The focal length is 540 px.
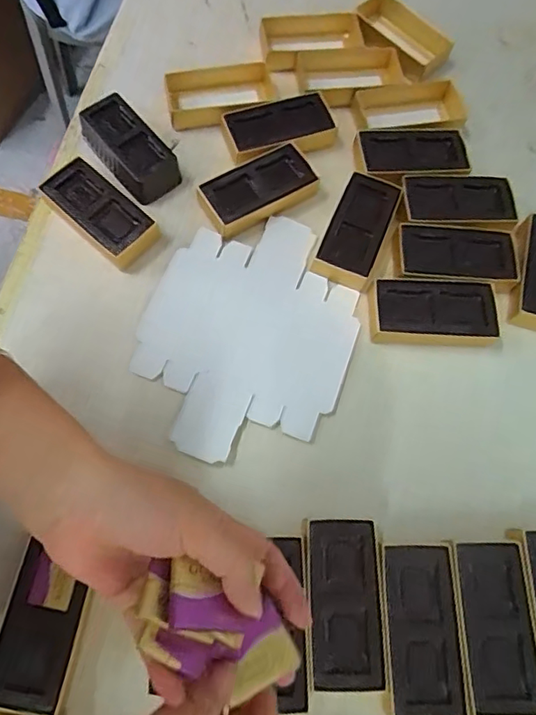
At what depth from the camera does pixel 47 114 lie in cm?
135.2

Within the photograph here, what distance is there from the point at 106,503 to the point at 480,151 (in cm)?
55.6

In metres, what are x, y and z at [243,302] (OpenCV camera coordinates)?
(-0.024, -0.056, 0.516)

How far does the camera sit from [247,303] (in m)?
0.516

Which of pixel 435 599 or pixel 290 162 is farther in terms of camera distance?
pixel 290 162

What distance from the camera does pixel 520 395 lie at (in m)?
0.511

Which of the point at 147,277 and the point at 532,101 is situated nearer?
the point at 147,277

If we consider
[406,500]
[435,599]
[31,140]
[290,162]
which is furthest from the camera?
[31,140]

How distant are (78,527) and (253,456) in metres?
0.252

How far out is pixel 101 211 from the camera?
1.701 ft

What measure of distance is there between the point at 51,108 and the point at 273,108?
1.060 metres

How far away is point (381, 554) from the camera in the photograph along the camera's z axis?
1.451ft

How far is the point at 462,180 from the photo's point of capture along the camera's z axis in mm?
544

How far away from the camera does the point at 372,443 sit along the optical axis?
1.647 feet

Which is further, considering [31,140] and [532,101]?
[31,140]

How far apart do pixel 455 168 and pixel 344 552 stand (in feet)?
1.260

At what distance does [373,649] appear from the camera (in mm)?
424

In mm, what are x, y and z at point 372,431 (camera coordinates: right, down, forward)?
(94, 64, 504)

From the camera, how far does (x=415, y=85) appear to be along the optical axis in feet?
1.905

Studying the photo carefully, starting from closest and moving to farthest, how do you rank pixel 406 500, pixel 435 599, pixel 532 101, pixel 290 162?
1. pixel 435 599
2. pixel 406 500
3. pixel 290 162
4. pixel 532 101

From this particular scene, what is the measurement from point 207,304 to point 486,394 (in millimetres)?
271

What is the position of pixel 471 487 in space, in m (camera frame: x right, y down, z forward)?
(0.175, 0.109, 0.488)

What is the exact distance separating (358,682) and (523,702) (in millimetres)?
118
